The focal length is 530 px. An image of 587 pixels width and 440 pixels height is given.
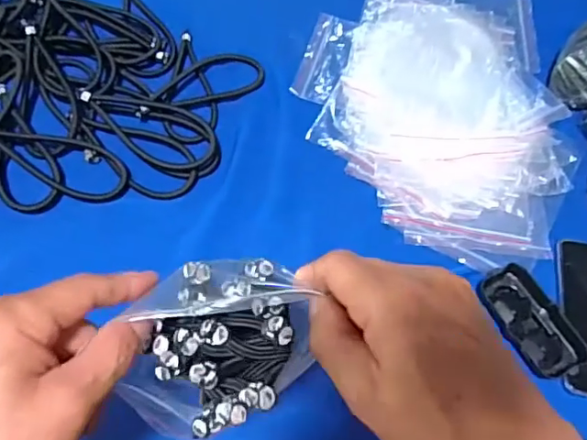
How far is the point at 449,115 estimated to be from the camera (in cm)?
62.3

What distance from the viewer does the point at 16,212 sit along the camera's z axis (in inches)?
21.37

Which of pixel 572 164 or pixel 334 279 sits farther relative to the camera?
pixel 572 164

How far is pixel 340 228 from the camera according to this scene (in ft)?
1.832

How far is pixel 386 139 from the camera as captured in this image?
1.999 feet

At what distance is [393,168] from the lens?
1.937 ft

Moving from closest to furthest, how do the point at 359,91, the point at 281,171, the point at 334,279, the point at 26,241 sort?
1. the point at 334,279
2. the point at 26,241
3. the point at 281,171
4. the point at 359,91

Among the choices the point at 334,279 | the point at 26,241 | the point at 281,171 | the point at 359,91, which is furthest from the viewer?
the point at 359,91

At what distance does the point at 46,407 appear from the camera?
217mm

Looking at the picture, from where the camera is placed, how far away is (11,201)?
54.9cm

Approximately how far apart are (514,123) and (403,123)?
13.1cm

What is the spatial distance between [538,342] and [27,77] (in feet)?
2.059

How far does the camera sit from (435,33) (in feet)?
2.297

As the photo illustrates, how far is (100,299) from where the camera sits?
0.259 m

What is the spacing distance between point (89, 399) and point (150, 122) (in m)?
0.430

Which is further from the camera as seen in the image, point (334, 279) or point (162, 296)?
point (162, 296)

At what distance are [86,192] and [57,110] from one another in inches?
5.08

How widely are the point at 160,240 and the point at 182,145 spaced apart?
0.120 metres

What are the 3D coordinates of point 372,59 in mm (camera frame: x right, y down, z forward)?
(103, -209, 684)

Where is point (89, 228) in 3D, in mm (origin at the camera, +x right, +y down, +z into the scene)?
(-210, 9, 543)

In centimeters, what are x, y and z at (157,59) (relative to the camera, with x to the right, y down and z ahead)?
(-17.2, -20.4, 66.5)

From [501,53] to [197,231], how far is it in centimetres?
45.8

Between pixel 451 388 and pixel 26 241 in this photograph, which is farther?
pixel 26 241
